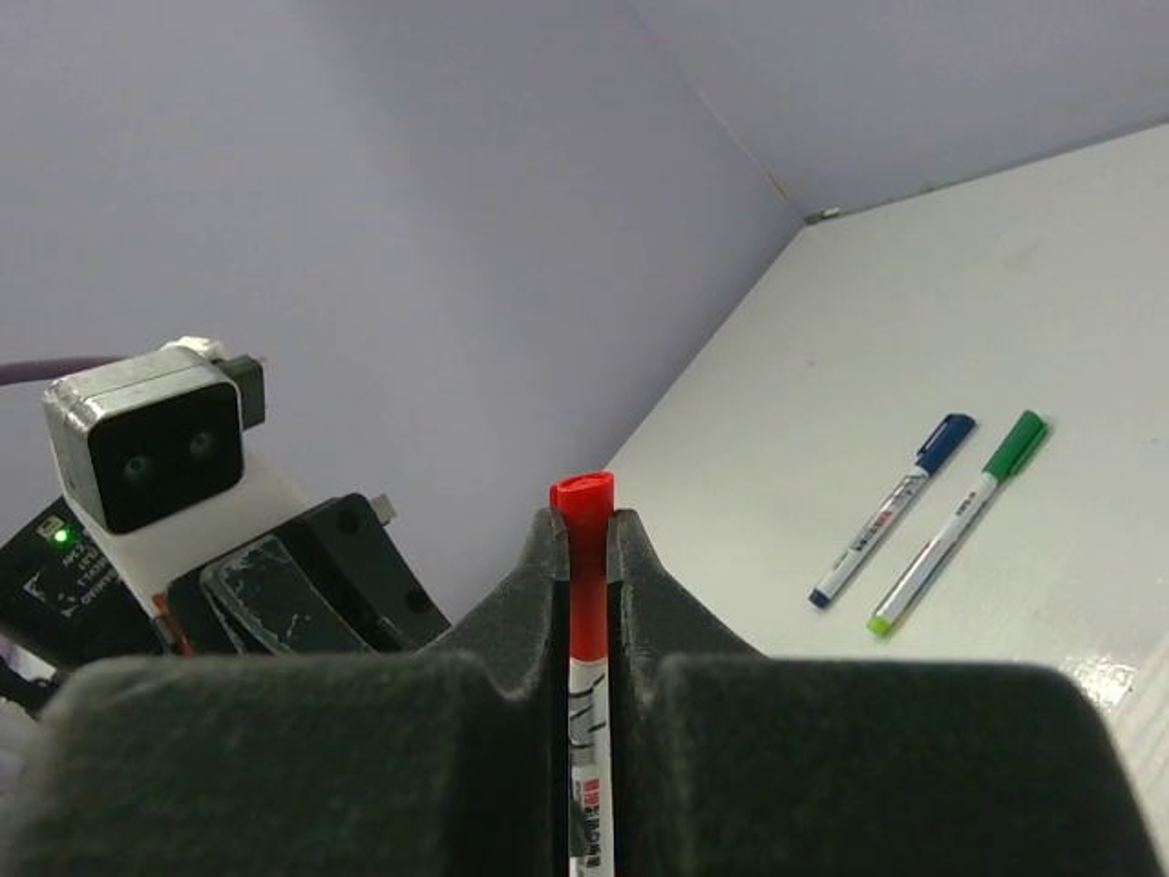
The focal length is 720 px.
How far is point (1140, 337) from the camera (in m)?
0.367
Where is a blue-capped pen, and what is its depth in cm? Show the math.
Pixel: (956, 428)
Endpoints: (813, 601), (964, 416)
Size in the image = sqrt((964 - 813)^2 + (601 - 416)^2) = 239 px
Physical size ≈ 13.8 cm
Depth = focal length * physical size / size in the image = 720 * 13.8 / 239 = 41.6 cm
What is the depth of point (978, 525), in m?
0.363
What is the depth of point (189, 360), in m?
0.202
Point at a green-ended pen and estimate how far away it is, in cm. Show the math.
Pixel: (1020, 443)
Endpoints: (877, 633), (1039, 418)
Size in the image = sqrt((1039 - 877)^2 + (633 - 418)^2) = 269 px
Physical size ≈ 14.0 cm
Depth = focal length * physical size / size in the image = 720 * 14.0 / 269 = 37.5 cm
